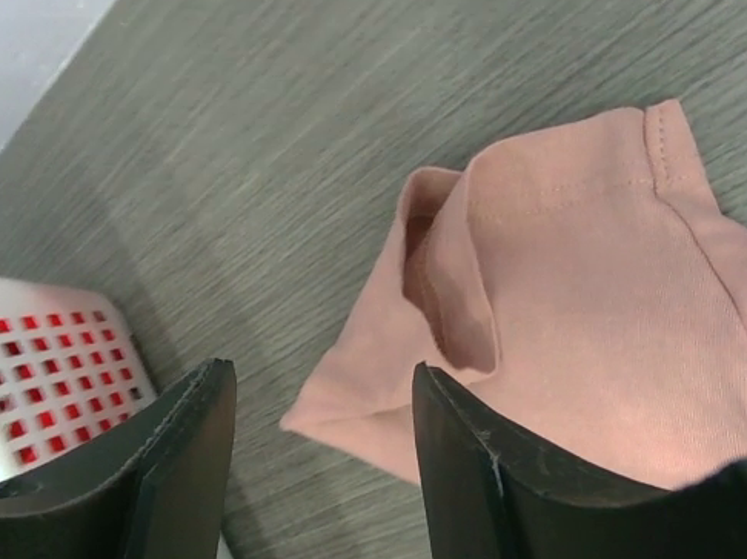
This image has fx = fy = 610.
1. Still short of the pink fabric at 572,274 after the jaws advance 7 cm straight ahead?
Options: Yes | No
No
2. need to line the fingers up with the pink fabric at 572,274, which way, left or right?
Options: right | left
right
